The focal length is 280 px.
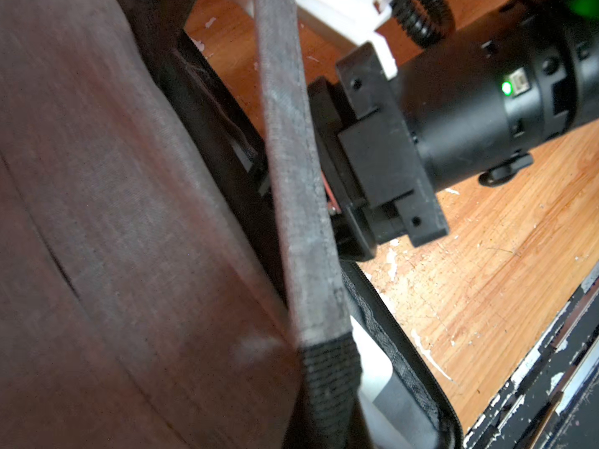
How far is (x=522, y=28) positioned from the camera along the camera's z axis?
0.092m

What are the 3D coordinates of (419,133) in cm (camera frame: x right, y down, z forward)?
(4.6, -3.2, 10.3)

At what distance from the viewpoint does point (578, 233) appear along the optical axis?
24.8 centimetres

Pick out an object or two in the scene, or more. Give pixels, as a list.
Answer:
- strap handle (293, 170)
- laptop (377, 365)

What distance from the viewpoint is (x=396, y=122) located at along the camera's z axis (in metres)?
0.093

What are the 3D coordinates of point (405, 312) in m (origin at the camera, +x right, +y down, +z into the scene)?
(0.084, 0.064, 0.214)

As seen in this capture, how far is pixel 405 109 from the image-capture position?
0.103 meters

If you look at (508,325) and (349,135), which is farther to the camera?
(508,325)

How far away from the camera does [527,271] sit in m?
0.235

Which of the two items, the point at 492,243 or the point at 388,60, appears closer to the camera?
the point at 388,60

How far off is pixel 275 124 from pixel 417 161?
50 millimetres

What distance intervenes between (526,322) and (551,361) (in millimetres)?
45

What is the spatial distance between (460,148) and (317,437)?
3.96 inches

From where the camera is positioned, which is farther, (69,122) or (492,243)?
(492,243)

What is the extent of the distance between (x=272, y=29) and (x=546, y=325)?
0.307m

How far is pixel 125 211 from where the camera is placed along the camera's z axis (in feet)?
0.360

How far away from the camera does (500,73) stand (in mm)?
94

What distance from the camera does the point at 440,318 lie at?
8.61 inches
